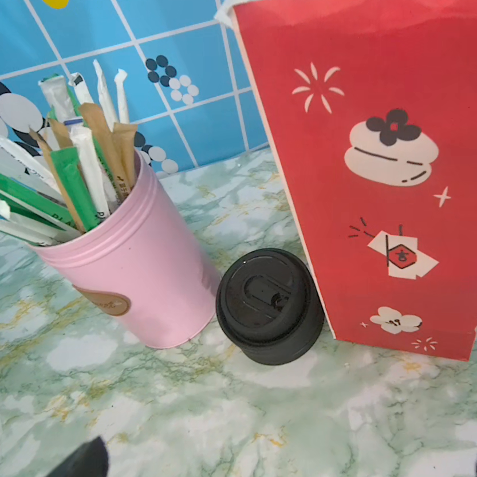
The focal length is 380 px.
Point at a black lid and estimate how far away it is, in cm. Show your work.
Location: (267, 297)
Edges: (245, 255), (291, 360)
Span in pixels = sqrt((291 - 245)^2 + (360 - 255)^2) = 115 px
Actual span ≈ 9.5 cm
Distance from the camera = focal length * actual span / span in pixels = 380 * 9.5 / 115 = 31.4 cm
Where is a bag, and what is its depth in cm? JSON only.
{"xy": [397, 18], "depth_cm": 13.0}
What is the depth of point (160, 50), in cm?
48.3
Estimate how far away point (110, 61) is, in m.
0.489
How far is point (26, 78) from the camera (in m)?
0.495
